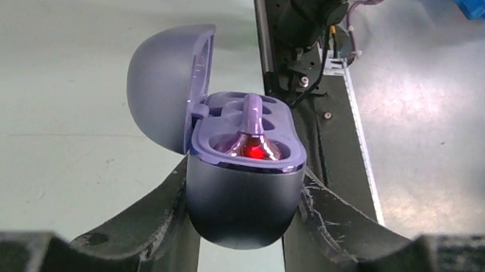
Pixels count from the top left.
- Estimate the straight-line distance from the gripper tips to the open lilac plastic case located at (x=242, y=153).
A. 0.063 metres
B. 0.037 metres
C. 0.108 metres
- A. 0.063 metres
